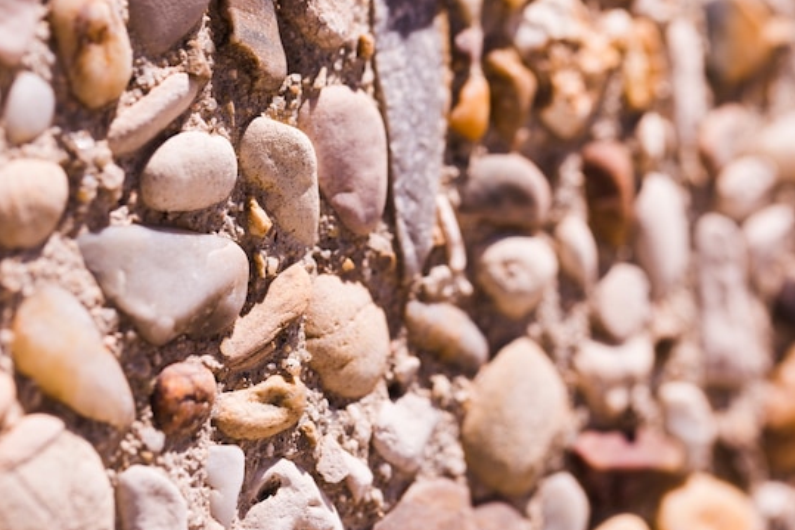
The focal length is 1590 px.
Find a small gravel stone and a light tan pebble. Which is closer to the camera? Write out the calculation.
Small gravel stone: at (164, 267), depth: about 19.4 cm
Light tan pebble: at (515, 418), depth: about 23.8 cm
Depths: 19.4 < 23.8
Closer to the camera: small gravel stone
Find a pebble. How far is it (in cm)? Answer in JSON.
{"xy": [729, 306], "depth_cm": 28.0}
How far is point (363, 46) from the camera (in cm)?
21.8
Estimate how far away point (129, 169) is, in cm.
19.3
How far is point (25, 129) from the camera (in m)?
0.183
